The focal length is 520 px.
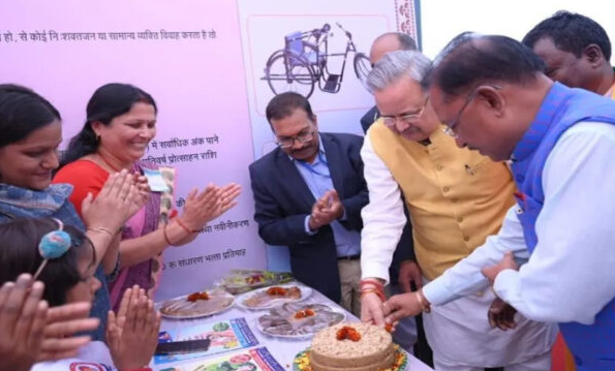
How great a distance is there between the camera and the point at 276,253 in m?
3.16

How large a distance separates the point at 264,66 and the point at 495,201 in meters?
1.60

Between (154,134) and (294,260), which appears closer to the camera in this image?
(154,134)

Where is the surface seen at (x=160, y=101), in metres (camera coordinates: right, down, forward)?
(-0.78, -0.45, 2.83)

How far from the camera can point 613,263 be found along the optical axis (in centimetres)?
109

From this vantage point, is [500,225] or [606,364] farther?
[500,225]

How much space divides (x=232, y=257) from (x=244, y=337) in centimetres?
98

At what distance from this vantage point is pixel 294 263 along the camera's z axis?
296cm

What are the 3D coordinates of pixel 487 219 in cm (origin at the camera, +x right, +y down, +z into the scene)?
(75, 14, 213)

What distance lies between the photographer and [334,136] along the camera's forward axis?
3.00m

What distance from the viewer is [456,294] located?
5.97ft

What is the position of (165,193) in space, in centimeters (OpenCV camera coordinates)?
(-69, 4, 262)

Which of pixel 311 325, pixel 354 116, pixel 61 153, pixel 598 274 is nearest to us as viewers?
pixel 598 274

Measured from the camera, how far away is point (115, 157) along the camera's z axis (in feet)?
7.88

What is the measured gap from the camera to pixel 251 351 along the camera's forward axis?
76.8 inches

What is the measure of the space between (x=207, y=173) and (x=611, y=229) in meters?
2.26

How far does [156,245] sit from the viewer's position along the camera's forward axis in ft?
7.64

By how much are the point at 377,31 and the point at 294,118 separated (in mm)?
1048

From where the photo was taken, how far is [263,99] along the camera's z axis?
10.1ft

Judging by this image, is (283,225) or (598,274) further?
(283,225)

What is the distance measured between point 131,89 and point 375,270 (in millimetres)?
1372

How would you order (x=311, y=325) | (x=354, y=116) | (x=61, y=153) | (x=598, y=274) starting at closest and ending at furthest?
(x=598, y=274) → (x=311, y=325) → (x=61, y=153) → (x=354, y=116)

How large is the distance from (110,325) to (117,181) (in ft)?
2.12
